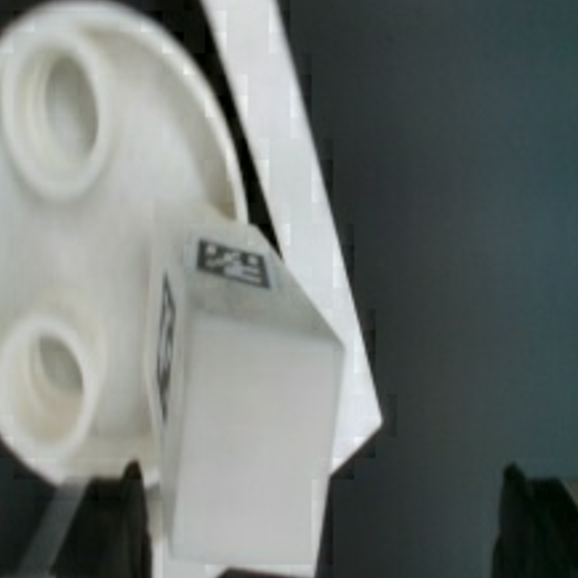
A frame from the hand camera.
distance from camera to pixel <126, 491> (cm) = 7.8
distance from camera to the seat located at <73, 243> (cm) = 16.0
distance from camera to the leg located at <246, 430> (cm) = 9.3
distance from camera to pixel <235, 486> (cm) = 9.4
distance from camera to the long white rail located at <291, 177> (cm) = 15.0
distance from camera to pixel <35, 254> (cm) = 15.6
